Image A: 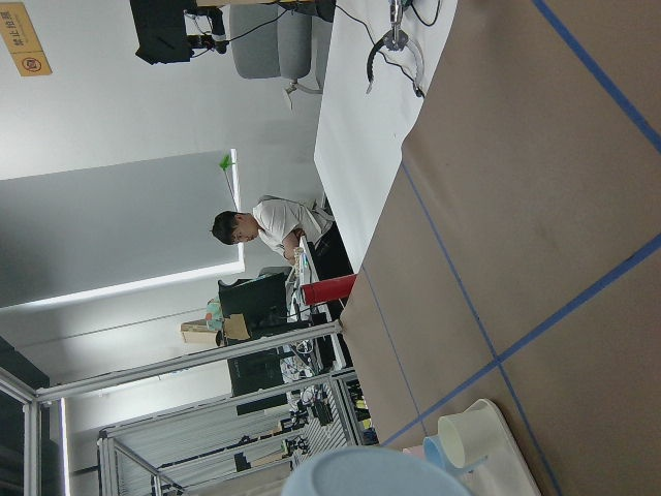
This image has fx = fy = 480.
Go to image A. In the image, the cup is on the right.
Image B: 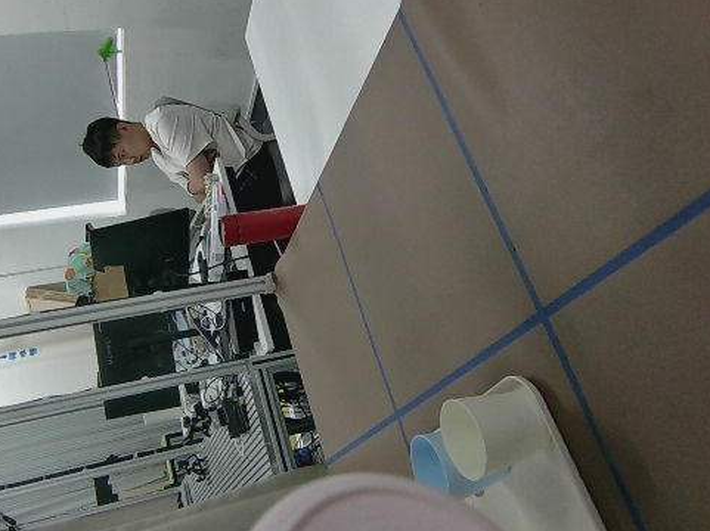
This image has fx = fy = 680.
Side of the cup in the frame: right.
